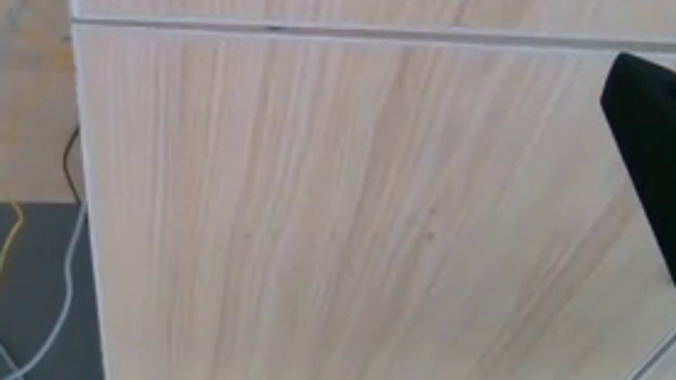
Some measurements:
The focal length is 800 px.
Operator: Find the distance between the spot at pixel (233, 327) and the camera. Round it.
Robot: The spot at pixel (233, 327) sits about 59 cm away.
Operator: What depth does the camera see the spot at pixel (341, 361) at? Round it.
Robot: Around 65 cm.
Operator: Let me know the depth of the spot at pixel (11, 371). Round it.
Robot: It's about 103 cm away.
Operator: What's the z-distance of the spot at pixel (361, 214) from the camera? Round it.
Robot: 51 cm from the camera.
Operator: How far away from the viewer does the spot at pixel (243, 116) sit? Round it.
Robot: Close to 44 cm.
